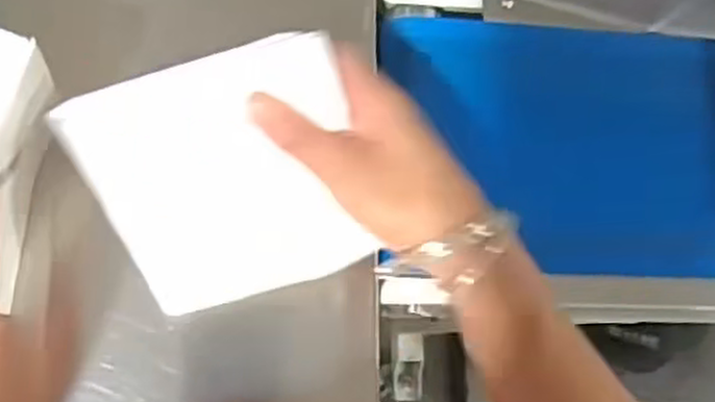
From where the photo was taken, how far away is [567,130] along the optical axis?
0.632 metres

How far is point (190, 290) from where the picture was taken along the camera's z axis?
0.395 meters

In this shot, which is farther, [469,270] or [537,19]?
[537,19]

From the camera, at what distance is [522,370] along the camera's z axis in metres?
0.362

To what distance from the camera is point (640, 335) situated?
103.5 centimetres

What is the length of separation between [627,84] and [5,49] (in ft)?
1.425

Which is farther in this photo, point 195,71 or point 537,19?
point 537,19

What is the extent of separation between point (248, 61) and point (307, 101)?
3.1 cm

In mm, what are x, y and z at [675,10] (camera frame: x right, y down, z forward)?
(192, -114, 503)

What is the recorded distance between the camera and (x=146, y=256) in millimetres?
384

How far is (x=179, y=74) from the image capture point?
354mm

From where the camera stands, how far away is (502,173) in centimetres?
66.4

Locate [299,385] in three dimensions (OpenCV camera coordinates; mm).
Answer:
(-73, 231, 990)

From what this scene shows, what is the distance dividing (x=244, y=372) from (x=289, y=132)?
673 millimetres

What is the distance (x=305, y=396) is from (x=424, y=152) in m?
0.684

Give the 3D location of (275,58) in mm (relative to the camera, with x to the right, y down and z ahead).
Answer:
(-36, -62, 353)

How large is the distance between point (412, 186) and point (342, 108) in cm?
4.7

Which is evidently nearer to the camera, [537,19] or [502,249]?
[502,249]

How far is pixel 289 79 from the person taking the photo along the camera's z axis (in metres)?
0.356

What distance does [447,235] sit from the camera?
36.3cm

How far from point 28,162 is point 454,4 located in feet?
0.909
